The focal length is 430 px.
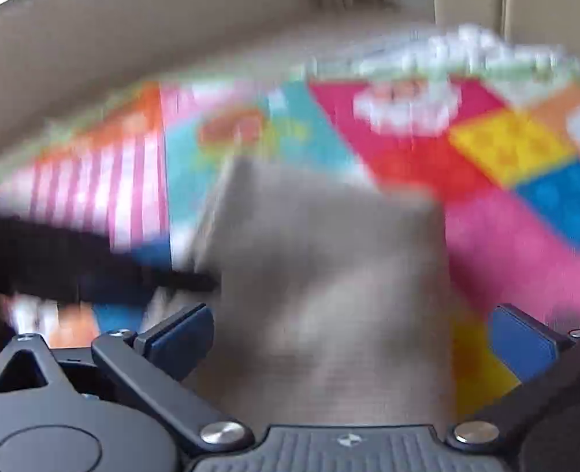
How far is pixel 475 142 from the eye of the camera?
1.257 feet

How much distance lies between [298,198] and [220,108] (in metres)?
0.310

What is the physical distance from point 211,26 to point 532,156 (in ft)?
4.025

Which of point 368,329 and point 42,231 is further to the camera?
point 368,329

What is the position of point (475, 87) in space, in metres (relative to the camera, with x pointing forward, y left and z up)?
(0.449, -0.213, 0.173)

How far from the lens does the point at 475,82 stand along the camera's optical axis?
0.456 m

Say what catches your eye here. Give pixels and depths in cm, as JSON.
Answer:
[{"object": "blurred grey-looking cloth", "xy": [328, 264], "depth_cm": 24.1}]

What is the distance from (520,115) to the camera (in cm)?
39.5

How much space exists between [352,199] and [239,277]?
8.6 cm

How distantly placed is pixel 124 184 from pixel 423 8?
1.162 meters

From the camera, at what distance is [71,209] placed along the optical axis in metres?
0.450

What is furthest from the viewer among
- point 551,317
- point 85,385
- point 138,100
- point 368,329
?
point 138,100

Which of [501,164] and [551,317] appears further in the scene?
[501,164]

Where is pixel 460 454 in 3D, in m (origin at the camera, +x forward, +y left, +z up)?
(0.050, -0.022, -0.030)

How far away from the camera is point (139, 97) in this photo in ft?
1.963

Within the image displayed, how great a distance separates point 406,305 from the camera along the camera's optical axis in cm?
21.5

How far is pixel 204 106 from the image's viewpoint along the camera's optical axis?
1.790ft

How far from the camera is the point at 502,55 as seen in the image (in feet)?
1.762
